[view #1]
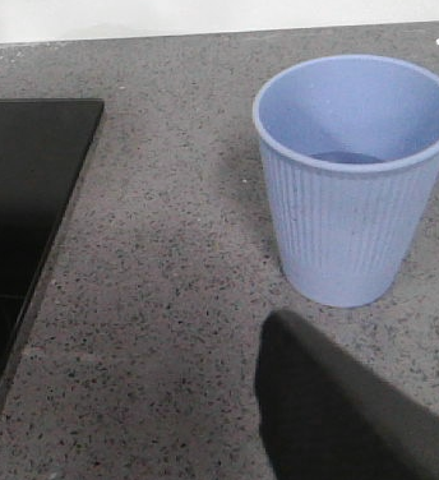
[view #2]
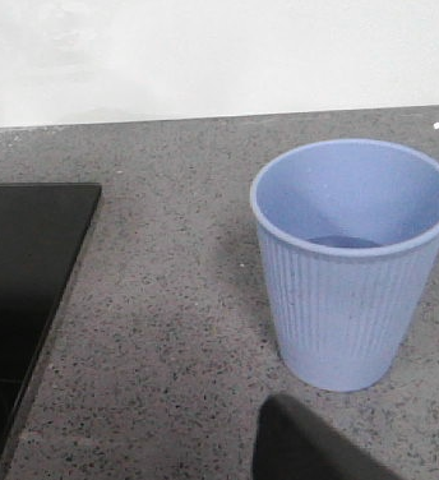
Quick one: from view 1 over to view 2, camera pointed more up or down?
up
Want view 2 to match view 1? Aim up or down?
down
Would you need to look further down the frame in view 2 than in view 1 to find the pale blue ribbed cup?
yes
